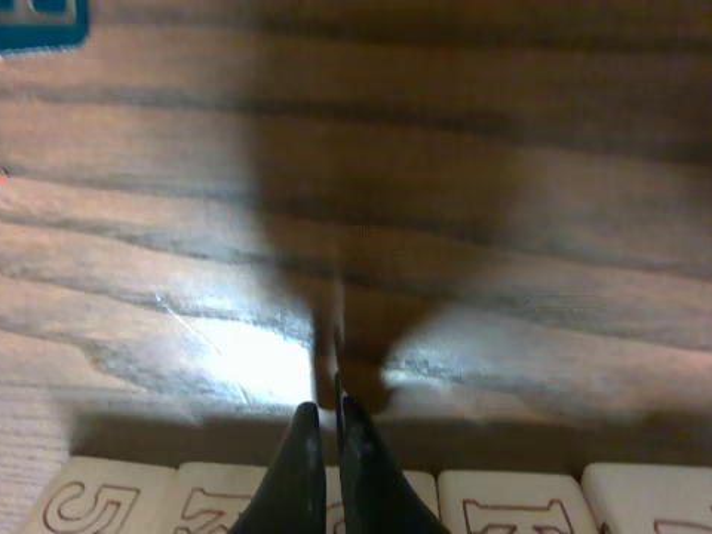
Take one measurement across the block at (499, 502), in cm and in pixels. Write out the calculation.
Physical span ≈ 2.9 cm
Edges: (441, 502), (585, 502)
Apparent span = 585 - 441 = 144 px
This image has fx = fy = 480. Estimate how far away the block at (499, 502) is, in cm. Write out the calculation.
Distance from the camera = focal length * physical span / apparent span = 480 * 2.9 / 144 = 9.7 cm
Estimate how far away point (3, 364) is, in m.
0.11
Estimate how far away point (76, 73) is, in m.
0.08
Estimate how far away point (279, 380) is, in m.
0.10
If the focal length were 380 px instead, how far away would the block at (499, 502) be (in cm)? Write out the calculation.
Distance from the camera = focal length * physical span / apparent span = 380 * 2.9 / 144 = 7.7 cm
